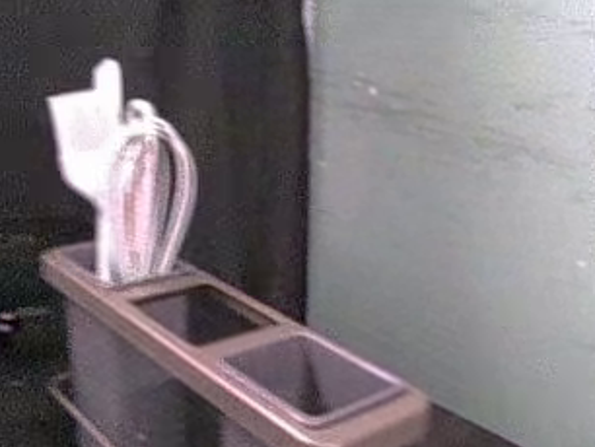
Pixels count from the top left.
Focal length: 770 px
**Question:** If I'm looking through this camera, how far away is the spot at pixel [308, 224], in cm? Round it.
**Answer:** 112cm.

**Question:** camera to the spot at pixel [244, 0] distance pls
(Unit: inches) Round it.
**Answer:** 40in.

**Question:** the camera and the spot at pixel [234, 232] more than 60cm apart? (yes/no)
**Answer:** Yes.

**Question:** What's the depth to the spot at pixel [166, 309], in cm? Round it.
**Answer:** 37cm.

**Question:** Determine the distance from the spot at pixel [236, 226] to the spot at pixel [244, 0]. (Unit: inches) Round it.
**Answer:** 12in.

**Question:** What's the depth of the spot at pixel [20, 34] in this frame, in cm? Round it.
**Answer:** 92cm.

